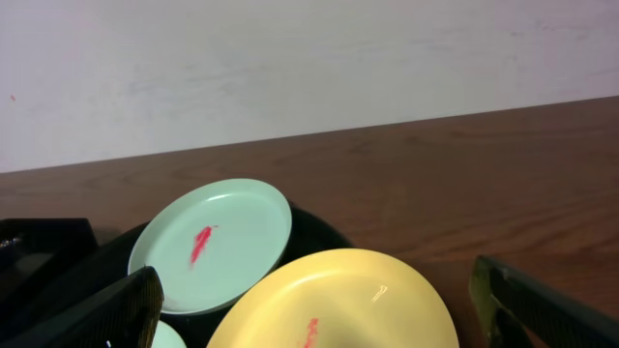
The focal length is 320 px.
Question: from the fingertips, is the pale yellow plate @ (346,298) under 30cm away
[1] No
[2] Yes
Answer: 2

